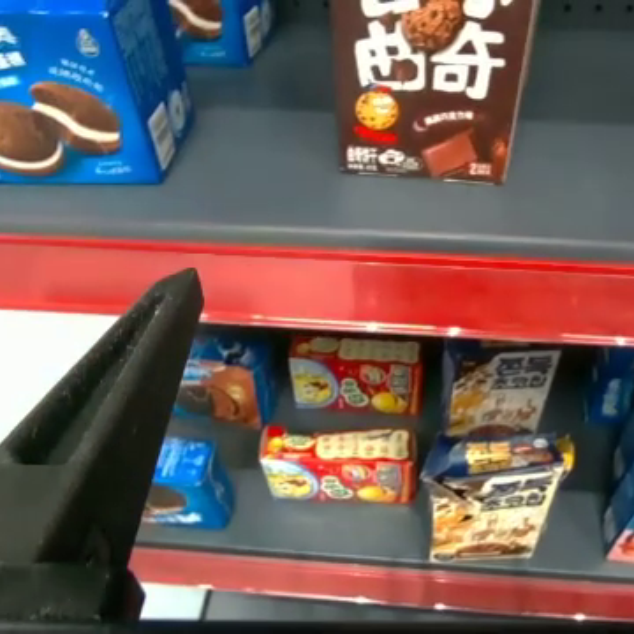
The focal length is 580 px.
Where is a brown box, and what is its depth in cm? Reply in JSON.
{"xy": [423, 88], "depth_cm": 27.5}
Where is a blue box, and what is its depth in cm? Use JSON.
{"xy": [39, 88], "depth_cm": 27.1}
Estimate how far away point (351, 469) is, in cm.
55.1
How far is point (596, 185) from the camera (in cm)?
30.4
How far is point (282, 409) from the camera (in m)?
0.670
